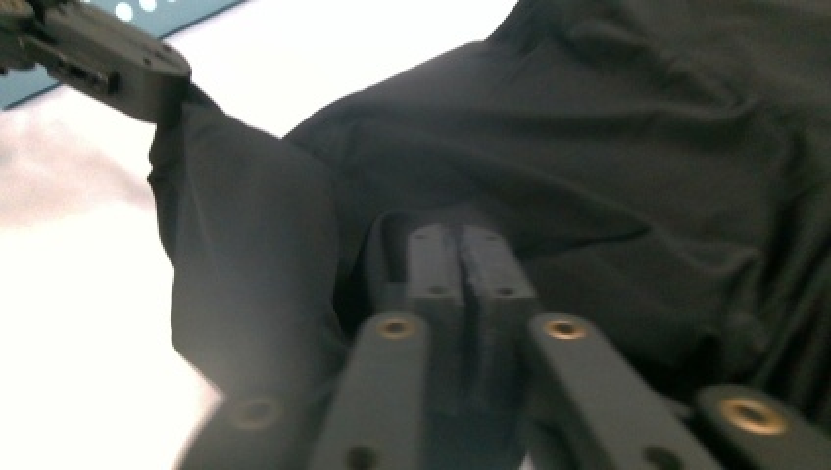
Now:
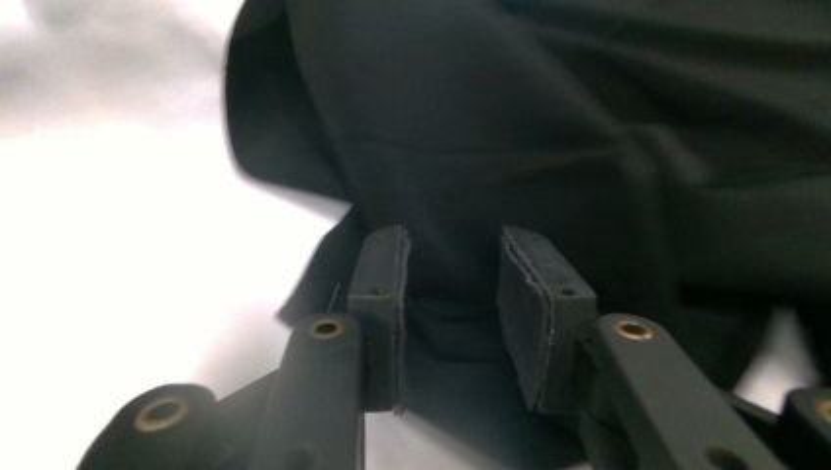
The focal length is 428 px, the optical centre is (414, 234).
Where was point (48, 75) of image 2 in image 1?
out of view
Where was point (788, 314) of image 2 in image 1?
hidden
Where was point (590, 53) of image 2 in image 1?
[430, 149]
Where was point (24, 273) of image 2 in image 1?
out of view
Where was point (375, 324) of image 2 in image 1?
on the gripper
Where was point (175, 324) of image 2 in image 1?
[81, 449]
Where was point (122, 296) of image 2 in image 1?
[32, 432]
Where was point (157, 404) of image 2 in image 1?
on the gripper
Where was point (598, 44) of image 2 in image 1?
[436, 139]
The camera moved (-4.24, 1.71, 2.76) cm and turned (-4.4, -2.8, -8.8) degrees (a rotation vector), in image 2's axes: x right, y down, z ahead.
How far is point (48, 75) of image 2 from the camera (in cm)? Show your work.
In image 1: out of view, so can't triangulate
Depth ≈ 17.9 cm
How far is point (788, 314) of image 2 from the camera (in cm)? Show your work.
In image 1: hidden, so can't triangulate
Depth ≈ 9.1 cm
